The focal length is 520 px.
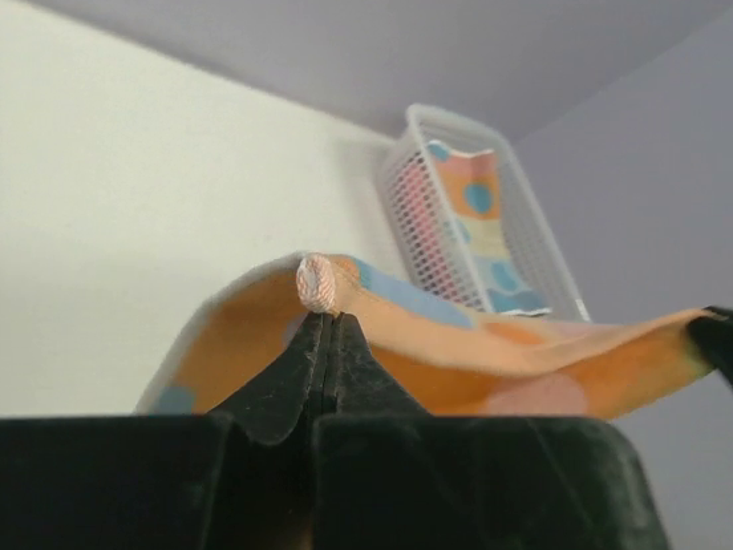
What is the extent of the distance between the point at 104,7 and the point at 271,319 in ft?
1.395

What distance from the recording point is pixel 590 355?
251 millimetres

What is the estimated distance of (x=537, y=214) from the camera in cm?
75.3

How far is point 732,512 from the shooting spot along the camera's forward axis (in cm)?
67.2

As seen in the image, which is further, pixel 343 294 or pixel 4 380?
pixel 4 380

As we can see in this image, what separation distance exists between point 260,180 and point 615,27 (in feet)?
1.624

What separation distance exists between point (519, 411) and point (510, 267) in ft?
1.566

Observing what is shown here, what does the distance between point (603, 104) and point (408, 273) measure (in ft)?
1.405

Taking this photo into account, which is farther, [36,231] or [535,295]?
[535,295]

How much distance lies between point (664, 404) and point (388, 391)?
771 mm

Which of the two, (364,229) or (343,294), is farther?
(364,229)

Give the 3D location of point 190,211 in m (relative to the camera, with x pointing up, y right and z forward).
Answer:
(0.056, -0.156, 0.455)

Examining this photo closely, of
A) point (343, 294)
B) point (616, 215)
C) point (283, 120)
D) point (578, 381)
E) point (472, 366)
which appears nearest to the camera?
point (343, 294)

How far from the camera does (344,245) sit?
0.586m

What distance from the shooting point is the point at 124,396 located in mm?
353

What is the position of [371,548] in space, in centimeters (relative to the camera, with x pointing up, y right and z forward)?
(-1.5, 0.0, 2.9)

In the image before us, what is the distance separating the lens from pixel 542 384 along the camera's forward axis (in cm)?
25.1

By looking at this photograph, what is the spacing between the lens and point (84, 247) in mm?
375

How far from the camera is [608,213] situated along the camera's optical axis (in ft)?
2.573

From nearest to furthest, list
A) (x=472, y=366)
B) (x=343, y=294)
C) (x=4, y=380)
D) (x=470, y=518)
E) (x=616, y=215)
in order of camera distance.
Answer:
(x=470, y=518), (x=343, y=294), (x=472, y=366), (x=4, y=380), (x=616, y=215)

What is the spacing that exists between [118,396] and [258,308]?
0.737 ft

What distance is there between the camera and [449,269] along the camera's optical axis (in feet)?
1.952

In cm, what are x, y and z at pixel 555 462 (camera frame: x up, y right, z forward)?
(-1.2, 1.2, 3.2)
